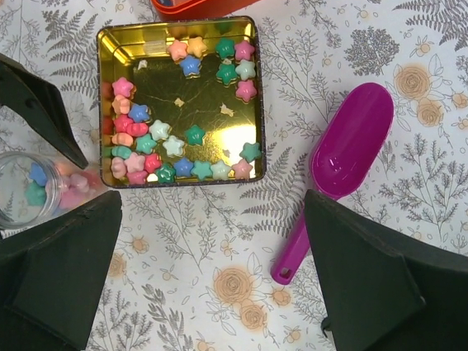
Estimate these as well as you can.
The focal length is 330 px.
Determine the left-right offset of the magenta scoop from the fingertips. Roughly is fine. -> 139 mm right.
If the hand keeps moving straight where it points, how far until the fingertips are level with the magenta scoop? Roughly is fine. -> ~144 mm.
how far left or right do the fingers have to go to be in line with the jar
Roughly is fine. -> 166 mm left.
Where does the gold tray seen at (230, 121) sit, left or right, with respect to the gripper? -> Right.
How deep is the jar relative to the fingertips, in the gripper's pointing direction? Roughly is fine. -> ~75 mm.
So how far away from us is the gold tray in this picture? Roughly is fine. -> ~375 mm.
